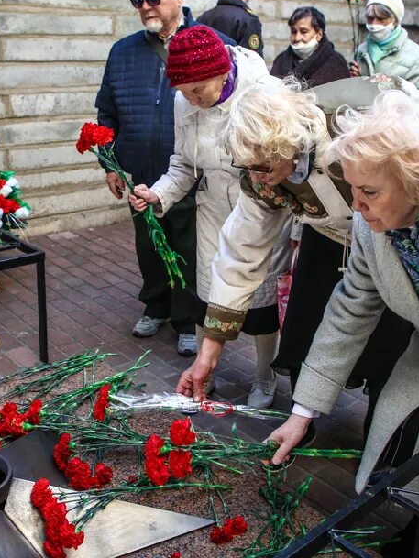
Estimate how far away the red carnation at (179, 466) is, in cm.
212.5
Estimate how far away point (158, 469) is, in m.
2.12
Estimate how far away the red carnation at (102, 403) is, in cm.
250.6
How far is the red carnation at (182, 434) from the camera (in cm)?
213.7
